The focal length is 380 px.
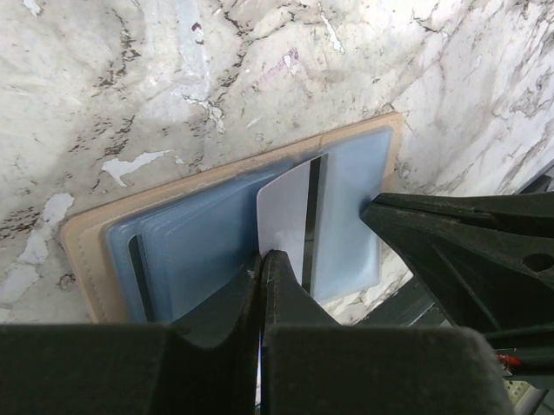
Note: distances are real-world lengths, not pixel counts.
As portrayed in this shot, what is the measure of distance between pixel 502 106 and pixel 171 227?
26.3 centimetres

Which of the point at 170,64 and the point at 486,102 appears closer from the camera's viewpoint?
the point at 170,64

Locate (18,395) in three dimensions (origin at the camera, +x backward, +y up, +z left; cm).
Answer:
(-3.0, -1.5, 2.0)

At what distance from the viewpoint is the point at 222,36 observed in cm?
11.3

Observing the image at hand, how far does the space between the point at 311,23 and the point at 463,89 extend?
5.34 inches

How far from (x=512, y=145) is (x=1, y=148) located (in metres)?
0.363

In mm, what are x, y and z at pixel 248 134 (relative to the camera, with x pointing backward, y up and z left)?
(-135, 26, 10)

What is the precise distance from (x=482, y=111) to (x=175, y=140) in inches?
8.80

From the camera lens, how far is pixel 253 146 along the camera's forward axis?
0.455 ft

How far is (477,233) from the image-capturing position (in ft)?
0.503

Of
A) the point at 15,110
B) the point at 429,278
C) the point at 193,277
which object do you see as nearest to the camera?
the point at 15,110

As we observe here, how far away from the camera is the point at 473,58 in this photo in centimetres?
21.6

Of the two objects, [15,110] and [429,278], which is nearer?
[15,110]

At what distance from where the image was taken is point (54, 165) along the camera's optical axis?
0.098 meters

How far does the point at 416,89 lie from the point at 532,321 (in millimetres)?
119

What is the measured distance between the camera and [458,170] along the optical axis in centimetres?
27.1

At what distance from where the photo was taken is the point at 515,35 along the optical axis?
23.8 cm

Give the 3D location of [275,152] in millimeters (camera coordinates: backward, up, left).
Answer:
(-145, 21, 1)

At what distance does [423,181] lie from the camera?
24.1 cm

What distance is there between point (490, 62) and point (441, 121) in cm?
5.3

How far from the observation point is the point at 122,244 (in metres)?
0.116

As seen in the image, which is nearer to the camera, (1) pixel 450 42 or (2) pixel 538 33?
(1) pixel 450 42

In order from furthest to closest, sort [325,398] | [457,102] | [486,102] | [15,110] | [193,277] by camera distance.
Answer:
1. [486,102]
2. [457,102]
3. [193,277]
4. [15,110]
5. [325,398]
